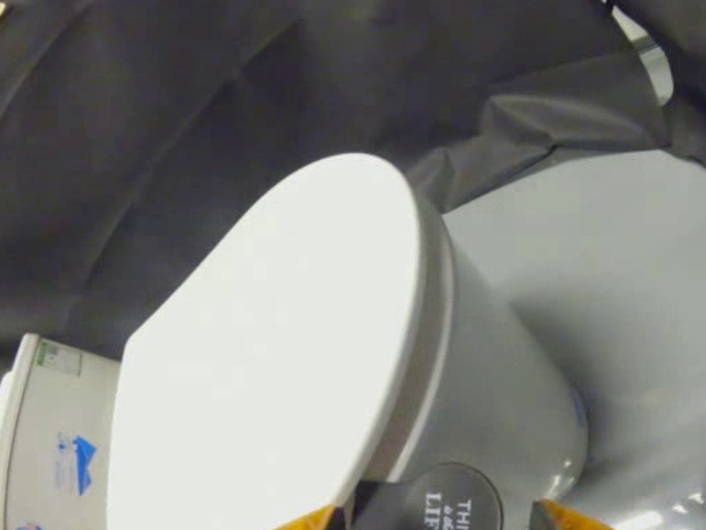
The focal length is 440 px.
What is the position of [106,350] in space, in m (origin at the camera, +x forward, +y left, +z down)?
(1.143, 0.760, 0.245)

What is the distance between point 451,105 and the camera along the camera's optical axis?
819 millimetres

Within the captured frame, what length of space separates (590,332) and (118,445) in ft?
1.906

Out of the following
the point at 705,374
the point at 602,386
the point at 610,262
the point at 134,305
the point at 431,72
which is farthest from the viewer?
the point at 134,305

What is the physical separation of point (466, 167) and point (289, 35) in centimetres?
48.4

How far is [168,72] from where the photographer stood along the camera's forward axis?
2.285 feet

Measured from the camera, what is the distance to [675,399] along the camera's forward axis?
352mm

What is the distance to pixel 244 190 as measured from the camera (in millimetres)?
928

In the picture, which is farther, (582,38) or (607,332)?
(582,38)

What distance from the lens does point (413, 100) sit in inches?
32.30

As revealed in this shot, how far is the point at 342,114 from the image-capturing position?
839 mm

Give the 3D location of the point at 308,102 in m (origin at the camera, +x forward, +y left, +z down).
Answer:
(0.811, 0.102, -0.373)

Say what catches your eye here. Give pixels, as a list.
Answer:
- toilet lid [266,374]
- round dark sticker [449,517]
- cistern [42,469]

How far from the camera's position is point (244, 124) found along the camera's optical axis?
82.0 centimetres

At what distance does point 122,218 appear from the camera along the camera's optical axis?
0.888 m

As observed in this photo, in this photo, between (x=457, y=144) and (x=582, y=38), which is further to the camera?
(x=457, y=144)

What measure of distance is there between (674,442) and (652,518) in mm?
97

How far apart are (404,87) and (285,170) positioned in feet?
1.022
